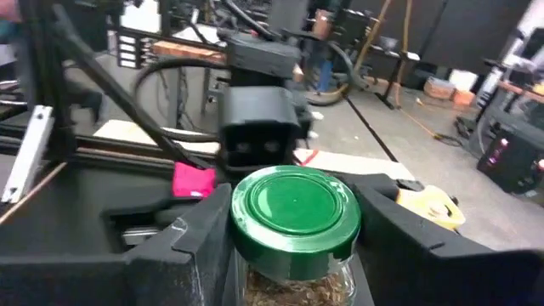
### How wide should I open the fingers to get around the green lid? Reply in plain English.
The green lid: about 3.9 cm.

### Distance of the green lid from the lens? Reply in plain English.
8.6 cm.

